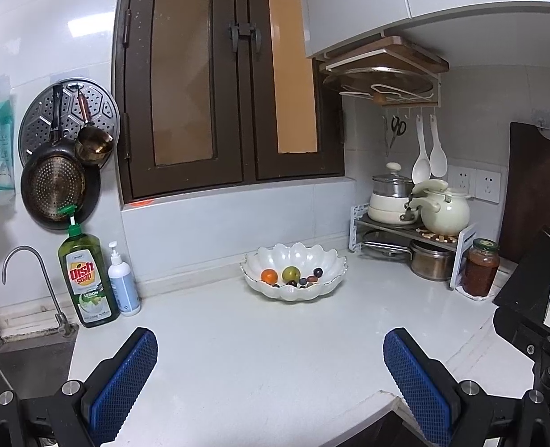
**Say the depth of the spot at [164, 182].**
736 millimetres

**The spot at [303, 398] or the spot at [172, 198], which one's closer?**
The spot at [303, 398]

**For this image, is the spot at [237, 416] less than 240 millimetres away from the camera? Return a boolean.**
False

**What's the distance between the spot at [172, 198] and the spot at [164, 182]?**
69 millimetres

